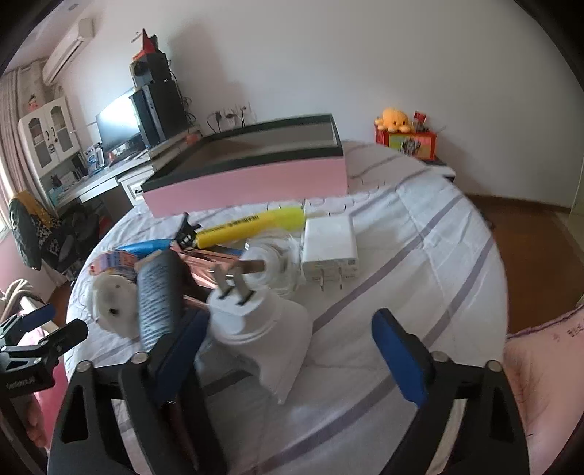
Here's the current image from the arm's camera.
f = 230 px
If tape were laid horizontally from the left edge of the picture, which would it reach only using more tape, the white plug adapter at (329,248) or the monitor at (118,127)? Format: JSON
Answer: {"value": "the white plug adapter"}
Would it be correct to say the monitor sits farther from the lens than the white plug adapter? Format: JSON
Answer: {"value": "yes"}
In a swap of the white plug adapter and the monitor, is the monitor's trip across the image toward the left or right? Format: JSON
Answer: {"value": "right"}
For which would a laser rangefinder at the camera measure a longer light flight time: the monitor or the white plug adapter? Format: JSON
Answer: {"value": "the monitor"}
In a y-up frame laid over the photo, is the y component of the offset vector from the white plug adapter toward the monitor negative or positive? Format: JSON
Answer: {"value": "positive"}
